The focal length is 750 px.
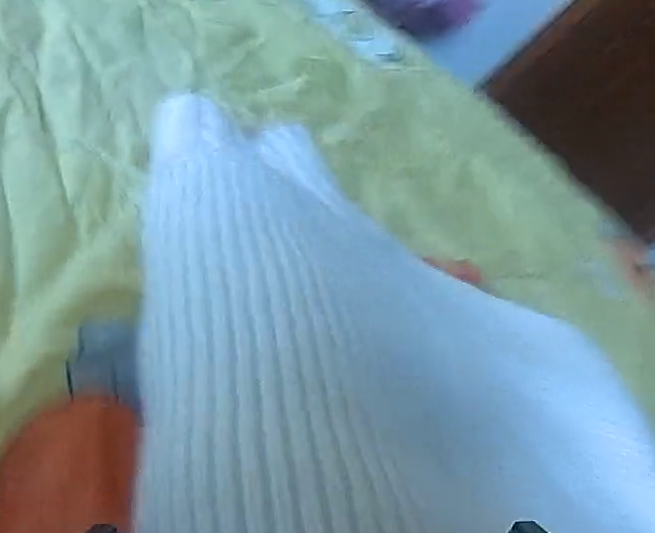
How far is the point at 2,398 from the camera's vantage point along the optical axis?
0.609 feet

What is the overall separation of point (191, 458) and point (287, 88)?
11.96 inches

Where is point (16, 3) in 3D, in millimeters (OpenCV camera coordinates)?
(-134, -118, 300)

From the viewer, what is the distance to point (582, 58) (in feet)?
7.466

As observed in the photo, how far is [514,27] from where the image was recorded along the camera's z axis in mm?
2265

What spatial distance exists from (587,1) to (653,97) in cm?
41.2

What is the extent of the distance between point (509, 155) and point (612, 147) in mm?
1978

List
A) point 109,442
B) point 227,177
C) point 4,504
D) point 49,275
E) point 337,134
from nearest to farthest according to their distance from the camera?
point 4,504, point 109,442, point 49,275, point 227,177, point 337,134

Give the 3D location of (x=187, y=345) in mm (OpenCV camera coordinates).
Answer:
(-37, 20, 197)

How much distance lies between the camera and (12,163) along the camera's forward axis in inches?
9.51

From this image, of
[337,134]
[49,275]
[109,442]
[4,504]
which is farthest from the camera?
[337,134]

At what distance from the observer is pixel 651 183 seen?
8.231 feet

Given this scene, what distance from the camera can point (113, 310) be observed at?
0.231 m

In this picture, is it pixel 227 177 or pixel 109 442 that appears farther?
pixel 227 177

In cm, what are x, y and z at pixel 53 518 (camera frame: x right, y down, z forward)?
(-6.7, 6.0, 16.9)

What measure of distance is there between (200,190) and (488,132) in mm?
465

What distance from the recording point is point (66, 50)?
30.5 centimetres

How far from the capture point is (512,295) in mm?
466

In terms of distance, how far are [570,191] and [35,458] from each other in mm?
686

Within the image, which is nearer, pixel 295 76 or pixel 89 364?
pixel 89 364

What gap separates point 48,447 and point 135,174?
133 mm

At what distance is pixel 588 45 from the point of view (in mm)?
2251

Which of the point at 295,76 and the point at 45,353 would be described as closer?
the point at 45,353
